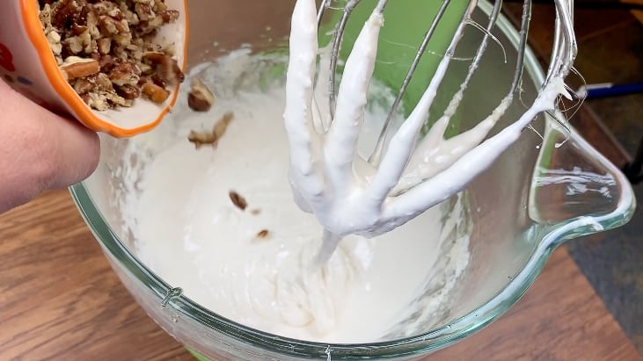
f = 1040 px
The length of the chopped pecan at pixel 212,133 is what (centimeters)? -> Best guess, 1.9 cm.
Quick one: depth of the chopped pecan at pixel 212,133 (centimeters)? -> That's 42.2 cm.
